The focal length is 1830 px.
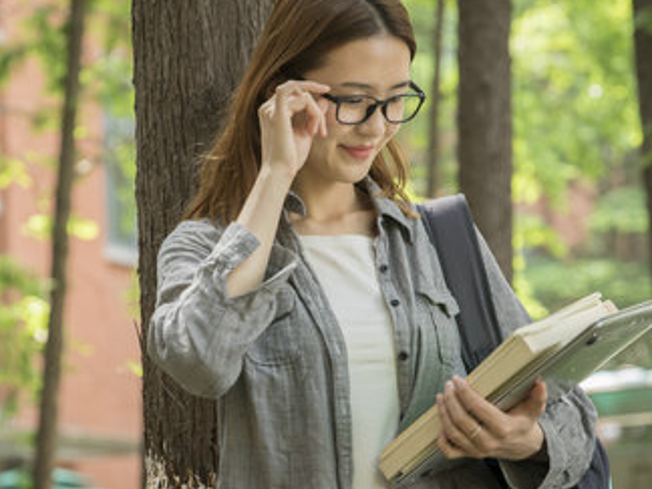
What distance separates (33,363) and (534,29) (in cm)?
621

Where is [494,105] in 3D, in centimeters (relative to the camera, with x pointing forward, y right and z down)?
(967, 89, -73)

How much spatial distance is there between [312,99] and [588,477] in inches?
33.6

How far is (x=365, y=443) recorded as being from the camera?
3.15 meters

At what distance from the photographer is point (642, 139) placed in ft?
43.8

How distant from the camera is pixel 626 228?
36.9 meters

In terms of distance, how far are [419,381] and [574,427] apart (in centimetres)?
28

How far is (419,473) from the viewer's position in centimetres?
309

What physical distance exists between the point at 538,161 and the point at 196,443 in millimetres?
14578

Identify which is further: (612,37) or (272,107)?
(612,37)

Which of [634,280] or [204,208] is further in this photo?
[634,280]

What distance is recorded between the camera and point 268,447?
3.12 m

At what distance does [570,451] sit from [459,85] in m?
6.63

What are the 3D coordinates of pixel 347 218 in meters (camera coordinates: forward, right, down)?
(3.43, 0.04, -0.05)

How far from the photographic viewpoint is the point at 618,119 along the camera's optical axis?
16.9m

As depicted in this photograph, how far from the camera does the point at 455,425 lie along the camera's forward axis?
2.97m

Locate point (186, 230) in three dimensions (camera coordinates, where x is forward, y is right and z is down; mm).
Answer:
(3325, -255, -26)

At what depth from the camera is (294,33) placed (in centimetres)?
330

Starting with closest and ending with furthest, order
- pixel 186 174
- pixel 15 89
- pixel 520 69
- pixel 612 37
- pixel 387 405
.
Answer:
pixel 387 405 → pixel 186 174 → pixel 612 37 → pixel 520 69 → pixel 15 89

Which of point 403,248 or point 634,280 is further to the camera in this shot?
point 634,280

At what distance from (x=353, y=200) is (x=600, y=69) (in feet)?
43.5

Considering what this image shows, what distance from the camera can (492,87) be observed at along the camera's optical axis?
968 cm

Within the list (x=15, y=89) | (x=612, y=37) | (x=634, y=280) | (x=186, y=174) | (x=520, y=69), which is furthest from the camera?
(x=634, y=280)
